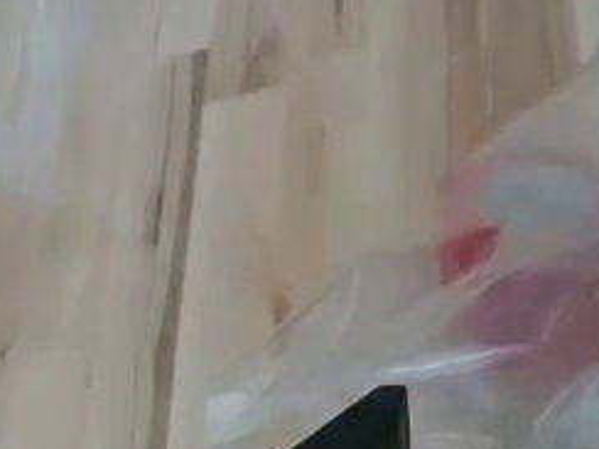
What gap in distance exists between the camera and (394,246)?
305mm

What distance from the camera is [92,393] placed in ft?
1.20

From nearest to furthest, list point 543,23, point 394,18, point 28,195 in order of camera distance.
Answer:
point 543,23 → point 394,18 → point 28,195

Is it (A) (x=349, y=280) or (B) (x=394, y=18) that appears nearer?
(A) (x=349, y=280)

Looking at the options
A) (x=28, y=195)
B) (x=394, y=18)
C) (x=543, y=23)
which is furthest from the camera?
(x=28, y=195)

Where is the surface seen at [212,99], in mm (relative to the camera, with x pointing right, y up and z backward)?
(-37, 57, -390)

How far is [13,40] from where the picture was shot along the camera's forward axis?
0.49 metres

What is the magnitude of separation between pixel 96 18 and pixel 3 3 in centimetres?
8.5

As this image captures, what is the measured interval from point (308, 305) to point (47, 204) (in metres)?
0.17

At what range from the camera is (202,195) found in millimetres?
371

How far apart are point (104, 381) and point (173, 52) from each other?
163 millimetres

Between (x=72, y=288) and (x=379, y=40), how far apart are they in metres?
0.18

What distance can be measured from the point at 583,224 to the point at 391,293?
0.252 ft

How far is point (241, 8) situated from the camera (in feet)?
1.32

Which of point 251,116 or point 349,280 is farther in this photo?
point 251,116

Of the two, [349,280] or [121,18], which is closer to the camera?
[349,280]

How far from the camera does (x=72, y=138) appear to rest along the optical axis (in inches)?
17.13

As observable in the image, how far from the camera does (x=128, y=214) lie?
0.39 m

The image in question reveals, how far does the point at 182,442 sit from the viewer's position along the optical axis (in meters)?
0.33

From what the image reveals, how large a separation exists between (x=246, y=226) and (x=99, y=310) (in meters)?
0.08

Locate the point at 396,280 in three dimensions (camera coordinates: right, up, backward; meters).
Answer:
(0.037, -0.021, -0.297)

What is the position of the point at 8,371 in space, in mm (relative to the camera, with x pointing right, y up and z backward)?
(-131, -69, -398)

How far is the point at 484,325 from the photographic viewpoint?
0.866 ft
